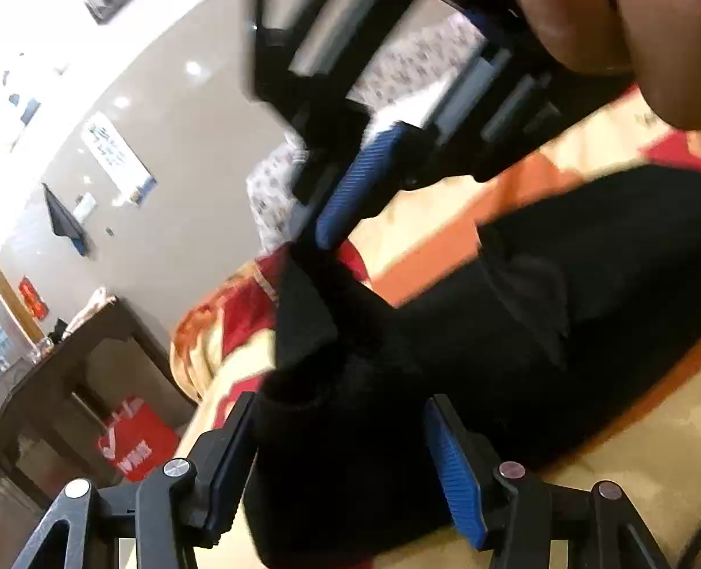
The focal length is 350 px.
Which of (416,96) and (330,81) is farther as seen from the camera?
(416,96)

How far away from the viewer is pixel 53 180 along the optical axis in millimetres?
1315

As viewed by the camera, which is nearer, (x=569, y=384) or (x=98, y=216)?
(x=569, y=384)

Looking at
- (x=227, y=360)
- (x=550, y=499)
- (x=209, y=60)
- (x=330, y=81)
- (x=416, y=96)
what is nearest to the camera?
(x=550, y=499)

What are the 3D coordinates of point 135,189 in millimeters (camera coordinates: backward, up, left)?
(-1381, 462, 984)

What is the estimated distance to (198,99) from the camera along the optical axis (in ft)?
4.175

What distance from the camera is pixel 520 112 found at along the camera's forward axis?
0.337 ft

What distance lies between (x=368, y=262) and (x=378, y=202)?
283mm

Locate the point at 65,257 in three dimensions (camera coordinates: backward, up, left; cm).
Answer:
(-145.1, 18.8, 152.2)

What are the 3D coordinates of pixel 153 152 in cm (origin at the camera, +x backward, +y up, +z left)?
(-133.4, 61.3, 86.8)

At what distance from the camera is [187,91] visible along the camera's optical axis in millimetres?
1255

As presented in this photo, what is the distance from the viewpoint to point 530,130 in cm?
11.4

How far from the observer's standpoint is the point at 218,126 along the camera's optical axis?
4.321 feet

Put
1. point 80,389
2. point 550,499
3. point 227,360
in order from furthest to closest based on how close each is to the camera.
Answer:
point 80,389 > point 227,360 > point 550,499

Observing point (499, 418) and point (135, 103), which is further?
point (135, 103)

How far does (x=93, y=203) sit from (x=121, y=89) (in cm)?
57.6

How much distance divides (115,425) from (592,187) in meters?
1.730

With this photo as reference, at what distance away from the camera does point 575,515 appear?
0.057m

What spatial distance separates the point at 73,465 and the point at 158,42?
180.5 centimetres

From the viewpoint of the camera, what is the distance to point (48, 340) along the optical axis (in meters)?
1.281

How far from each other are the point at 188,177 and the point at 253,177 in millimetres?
459

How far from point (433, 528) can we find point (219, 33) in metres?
1.706

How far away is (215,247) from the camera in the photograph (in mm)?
1481
